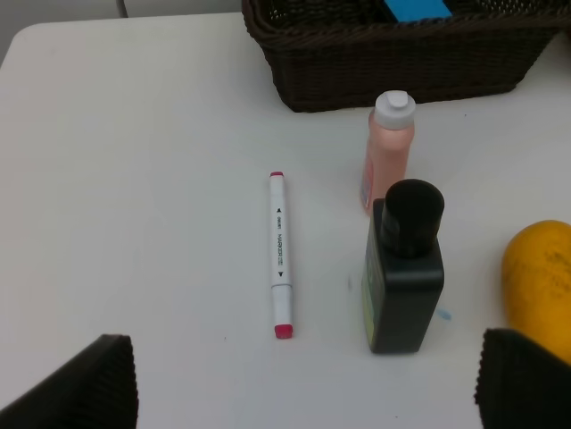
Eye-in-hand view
### After flipping this image so top swaps with bottom, is the pink bottle at (389, 148) on the right or left? Return JSON.
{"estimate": "right"}

### Imagine arms parked at each side of the frame. Which arm, left or right, would need to stretch less to reach the pink bottle at (389, 148)? Return JSON.
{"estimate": "right"}

